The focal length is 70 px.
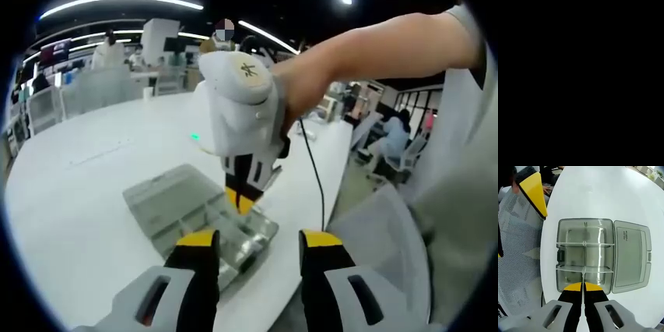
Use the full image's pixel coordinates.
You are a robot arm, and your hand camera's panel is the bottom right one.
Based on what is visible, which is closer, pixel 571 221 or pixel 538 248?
pixel 571 221

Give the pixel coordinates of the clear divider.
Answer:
(583, 277)

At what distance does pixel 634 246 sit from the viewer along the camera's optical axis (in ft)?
0.478

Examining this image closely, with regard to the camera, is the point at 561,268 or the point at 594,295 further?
the point at 561,268

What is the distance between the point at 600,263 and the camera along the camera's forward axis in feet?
0.582

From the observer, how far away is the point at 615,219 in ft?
0.598

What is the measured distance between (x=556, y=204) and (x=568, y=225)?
11.1 centimetres

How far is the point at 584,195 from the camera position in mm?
198

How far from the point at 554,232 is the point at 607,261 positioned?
0.163 metres

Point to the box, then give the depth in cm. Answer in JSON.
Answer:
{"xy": [585, 255], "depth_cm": 18.2}

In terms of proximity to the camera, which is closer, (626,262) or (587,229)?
(626,262)

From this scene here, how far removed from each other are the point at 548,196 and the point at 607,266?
1.056 ft

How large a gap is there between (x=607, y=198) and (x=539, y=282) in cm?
37.1

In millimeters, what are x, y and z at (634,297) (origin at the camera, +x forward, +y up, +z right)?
(155, -163, 180)

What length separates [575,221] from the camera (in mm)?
157

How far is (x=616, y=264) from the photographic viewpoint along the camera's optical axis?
0.142 metres

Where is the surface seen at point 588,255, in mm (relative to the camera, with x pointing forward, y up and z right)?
(182, -17, 19)

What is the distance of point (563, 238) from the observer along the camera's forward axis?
0.178 m

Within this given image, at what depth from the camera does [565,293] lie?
0.239 feet
